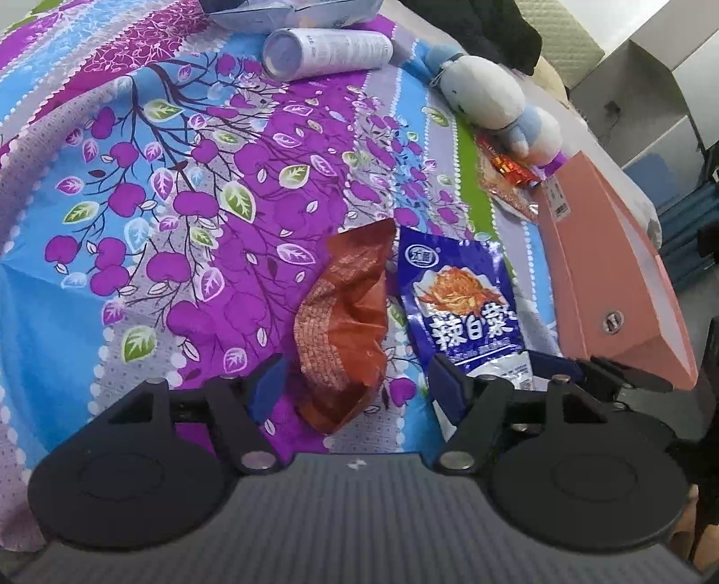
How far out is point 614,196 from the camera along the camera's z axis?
16.60 inches

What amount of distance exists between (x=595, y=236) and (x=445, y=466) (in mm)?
379

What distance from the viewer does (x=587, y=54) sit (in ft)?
4.359

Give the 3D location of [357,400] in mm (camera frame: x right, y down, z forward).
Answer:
(-1, 49, 136)

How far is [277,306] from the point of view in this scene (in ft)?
0.590

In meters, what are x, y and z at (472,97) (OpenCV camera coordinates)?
(0.161, -0.265, 0.409)

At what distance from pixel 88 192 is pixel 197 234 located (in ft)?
0.245

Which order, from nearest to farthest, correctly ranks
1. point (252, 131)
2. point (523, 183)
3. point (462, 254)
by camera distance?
1. point (252, 131)
2. point (462, 254)
3. point (523, 183)

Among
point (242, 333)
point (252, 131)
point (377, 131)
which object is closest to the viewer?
point (242, 333)

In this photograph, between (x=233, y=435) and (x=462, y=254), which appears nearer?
(x=233, y=435)

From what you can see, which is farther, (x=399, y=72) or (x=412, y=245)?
(x=399, y=72)

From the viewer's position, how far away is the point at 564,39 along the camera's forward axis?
128.9 cm

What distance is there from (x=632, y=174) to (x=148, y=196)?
2.311 meters

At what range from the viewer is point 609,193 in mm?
420

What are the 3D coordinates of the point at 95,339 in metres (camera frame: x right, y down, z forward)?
(-0.120, 0.026, 0.118)

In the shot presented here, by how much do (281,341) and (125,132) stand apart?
0.547ft

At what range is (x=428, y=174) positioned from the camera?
346 millimetres

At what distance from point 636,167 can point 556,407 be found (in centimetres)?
227.6

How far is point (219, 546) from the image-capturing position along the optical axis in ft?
0.123

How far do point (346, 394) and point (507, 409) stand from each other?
0.237 feet

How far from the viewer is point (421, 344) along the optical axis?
205mm

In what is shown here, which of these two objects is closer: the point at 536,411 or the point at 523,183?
the point at 536,411

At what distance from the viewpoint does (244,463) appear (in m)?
0.058
